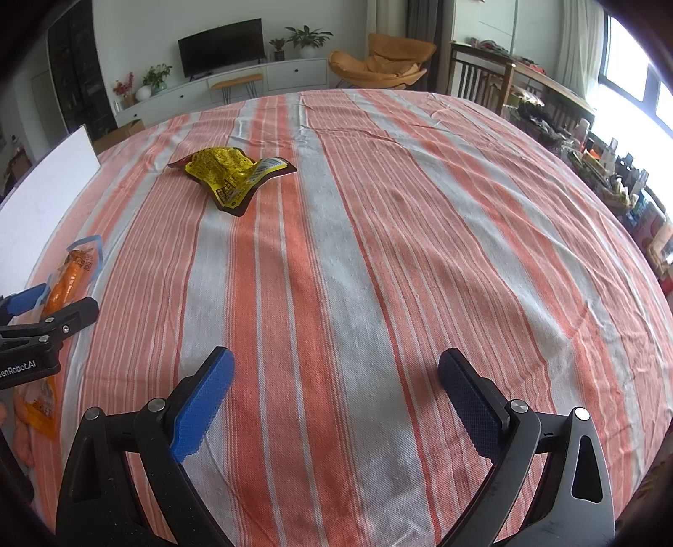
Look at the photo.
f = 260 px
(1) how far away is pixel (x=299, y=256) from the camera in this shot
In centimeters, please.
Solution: Around 14.9 centimeters.
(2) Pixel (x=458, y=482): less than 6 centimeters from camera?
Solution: nope
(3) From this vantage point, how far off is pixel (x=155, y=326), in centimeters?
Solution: Roughly 12.1 centimeters from the viewpoint.
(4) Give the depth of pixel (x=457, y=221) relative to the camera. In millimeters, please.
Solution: 168 millimeters.
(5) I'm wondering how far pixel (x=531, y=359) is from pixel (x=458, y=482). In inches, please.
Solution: Around 2.9 inches, point to point.
